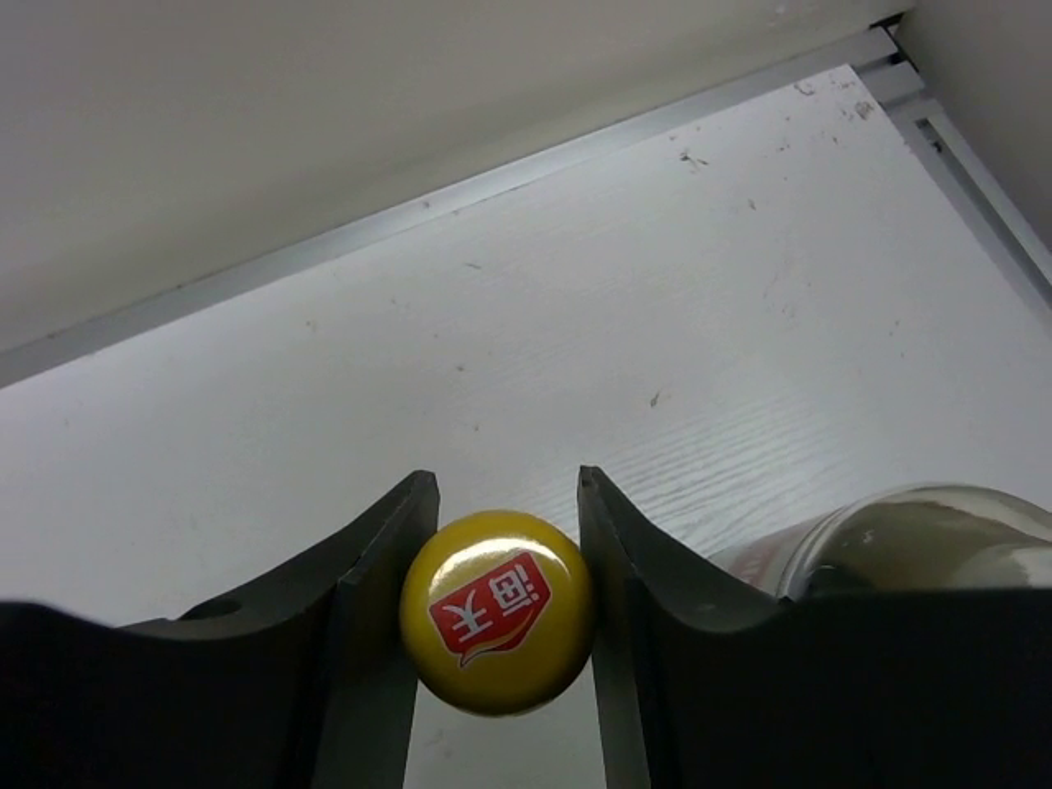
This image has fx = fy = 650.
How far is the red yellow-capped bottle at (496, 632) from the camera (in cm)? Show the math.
Physical size ≈ 3.0 cm
Opposite edges: (496, 512), (496, 714)
Apparent size = 714 - 512 = 202 px
Depth = focal length * physical size / apparent size = 650 * 3.0 / 202 = 9.7 cm
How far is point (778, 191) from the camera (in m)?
0.345
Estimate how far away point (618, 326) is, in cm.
32.6
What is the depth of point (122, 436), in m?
0.322
